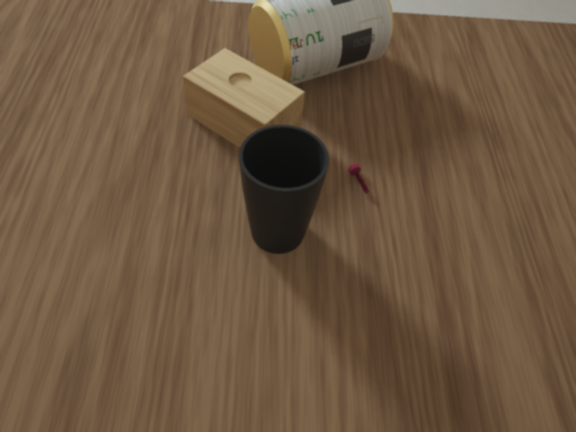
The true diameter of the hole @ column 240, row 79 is 1.8 centimetres.
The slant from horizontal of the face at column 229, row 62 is 0 deg.
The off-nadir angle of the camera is 37 deg.
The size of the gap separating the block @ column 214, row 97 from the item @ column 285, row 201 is 4.3 centimetres.
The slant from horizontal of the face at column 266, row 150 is 85 deg.
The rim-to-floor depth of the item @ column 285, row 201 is 7.1 centimetres.
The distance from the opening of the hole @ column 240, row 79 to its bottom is 0.4 centimetres.
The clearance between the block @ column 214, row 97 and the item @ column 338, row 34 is 1.5 centimetres.
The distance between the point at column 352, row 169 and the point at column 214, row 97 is 12.0 centimetres.
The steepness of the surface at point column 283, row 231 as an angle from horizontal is 83 deg.
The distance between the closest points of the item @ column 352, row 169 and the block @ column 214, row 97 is 5.7 centimetres.
